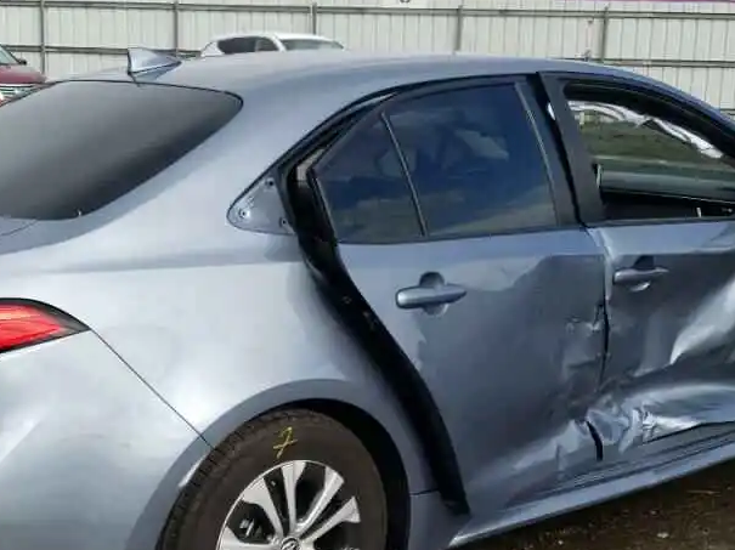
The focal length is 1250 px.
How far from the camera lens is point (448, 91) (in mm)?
3687

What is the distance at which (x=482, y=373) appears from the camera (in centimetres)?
343

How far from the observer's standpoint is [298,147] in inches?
130

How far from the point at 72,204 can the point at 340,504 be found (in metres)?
1.03

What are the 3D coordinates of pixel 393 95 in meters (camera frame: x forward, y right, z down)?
(3.56, 0.07, -0.50)

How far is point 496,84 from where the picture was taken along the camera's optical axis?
3802mm

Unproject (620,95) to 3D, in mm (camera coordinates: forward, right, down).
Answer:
(4152, 823, -584)

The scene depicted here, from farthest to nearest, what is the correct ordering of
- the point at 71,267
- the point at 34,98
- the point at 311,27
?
1. the point at 311,27
2. the point at 34,98
3. the point at 71,267

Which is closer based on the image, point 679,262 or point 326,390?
point 326,390

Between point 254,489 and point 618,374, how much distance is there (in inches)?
53.9

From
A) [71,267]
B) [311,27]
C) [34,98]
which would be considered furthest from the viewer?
[311,27]

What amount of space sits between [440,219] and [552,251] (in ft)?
1.27

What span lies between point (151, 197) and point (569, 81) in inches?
60.5

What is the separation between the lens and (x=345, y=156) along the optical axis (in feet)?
11.1

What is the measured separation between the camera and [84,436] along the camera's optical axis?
2.74m

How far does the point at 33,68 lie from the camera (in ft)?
72.9

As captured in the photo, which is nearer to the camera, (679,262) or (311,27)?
(679,262)

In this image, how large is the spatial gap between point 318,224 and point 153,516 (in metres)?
0.86

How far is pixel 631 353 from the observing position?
390 centimetres

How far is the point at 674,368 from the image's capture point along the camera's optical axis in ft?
13.3

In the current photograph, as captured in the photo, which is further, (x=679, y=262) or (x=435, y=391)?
(x=679, y=262)

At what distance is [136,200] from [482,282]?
99 cm

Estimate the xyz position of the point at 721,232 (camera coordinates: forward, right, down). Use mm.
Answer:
(4231, 1179, -139)
